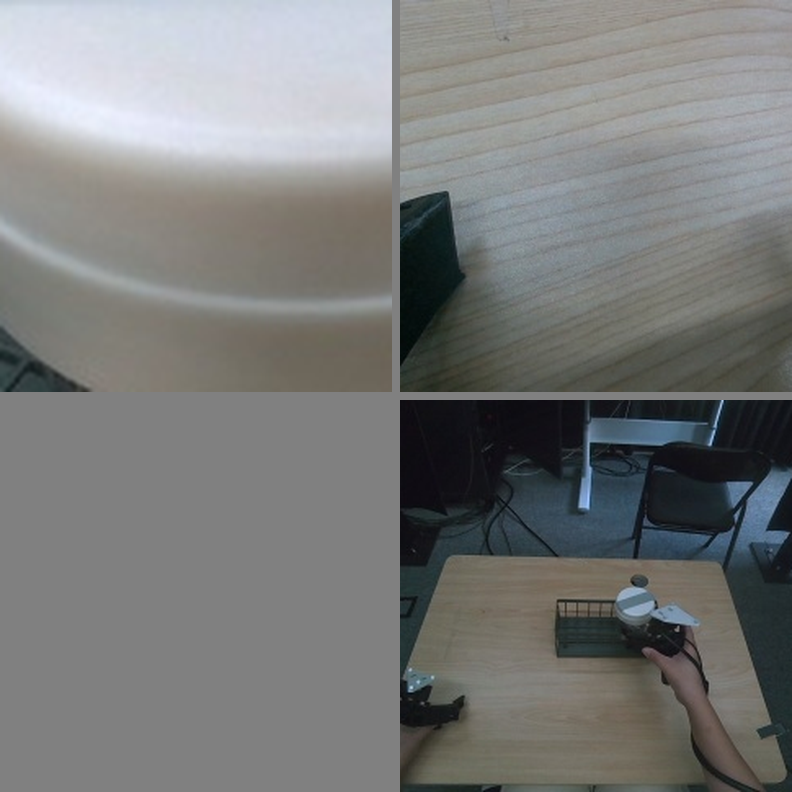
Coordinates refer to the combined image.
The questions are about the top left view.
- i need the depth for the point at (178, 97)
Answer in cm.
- ~7.0cm
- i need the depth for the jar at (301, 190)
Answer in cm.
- ~6.5cm
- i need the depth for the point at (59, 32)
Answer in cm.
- ~7.9cm
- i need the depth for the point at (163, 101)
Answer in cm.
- ~6.9cm
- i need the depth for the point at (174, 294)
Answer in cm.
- ~7.2cm
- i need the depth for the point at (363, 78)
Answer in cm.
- ~7.0cm
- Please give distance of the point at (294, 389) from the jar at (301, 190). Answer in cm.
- ~2.1cm
